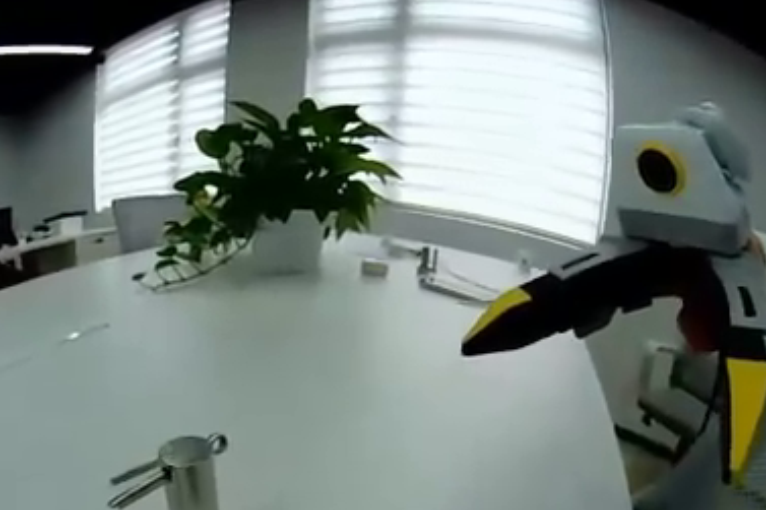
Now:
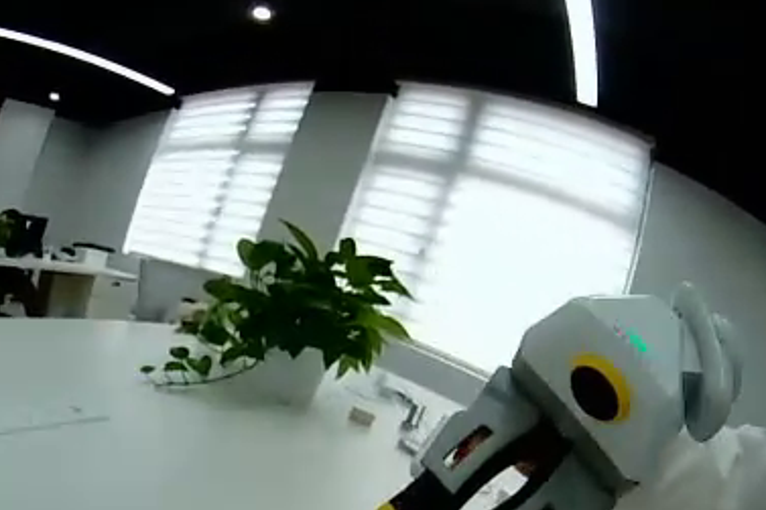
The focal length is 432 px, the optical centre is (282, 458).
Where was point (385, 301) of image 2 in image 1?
[362, 148]
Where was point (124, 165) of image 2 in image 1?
[69, 133]
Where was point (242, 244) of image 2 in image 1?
[200, 136]
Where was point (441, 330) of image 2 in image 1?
[434, 187]
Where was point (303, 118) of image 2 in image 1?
[231, 29]
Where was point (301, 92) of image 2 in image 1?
[220, 6]
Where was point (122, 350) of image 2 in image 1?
[114, 277]
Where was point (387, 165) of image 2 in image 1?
[330, 47]
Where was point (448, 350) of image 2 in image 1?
[445, 207]
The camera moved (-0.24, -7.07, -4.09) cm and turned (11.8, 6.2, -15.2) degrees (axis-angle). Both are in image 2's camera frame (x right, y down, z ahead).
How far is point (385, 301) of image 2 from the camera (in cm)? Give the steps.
In image 1: (362, 148)
Lens distortion: too large to triangulate
Depth by eye ≈ 78.8 cm
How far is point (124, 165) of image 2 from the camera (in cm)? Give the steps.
In image 1: (69, 133)
Lens distortion: too large to triangulate
Depth by eye ≈ 371.6 cm
